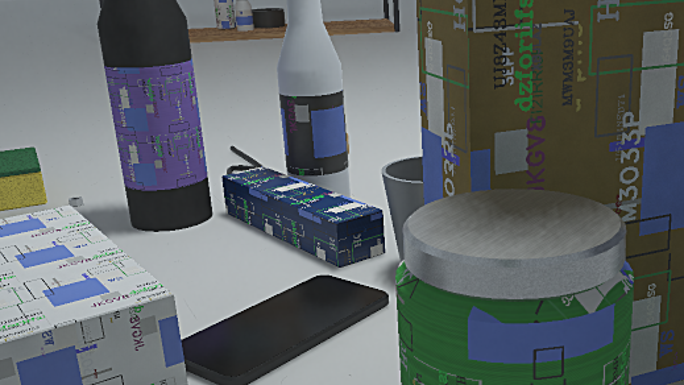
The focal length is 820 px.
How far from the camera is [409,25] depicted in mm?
2431

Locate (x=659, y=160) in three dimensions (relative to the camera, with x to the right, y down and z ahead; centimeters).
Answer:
(16.2, -1.7, 40.5)

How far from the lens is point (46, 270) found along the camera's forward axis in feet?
1.725

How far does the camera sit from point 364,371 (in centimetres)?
49.6

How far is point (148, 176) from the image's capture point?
762 mm

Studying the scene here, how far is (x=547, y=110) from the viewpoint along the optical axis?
0.378 meters

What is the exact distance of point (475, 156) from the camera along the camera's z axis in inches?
14.71

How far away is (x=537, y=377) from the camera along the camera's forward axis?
259 mm

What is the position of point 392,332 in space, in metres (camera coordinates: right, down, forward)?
(0.033, 0.094, 0.541)

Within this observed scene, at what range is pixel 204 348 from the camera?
1.721ft

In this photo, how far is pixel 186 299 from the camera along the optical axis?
0.621m

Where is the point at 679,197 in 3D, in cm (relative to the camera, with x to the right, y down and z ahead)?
(17.8, 0.2, 41.5)

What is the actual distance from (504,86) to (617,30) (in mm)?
64

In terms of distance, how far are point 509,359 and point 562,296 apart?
27 millimetres
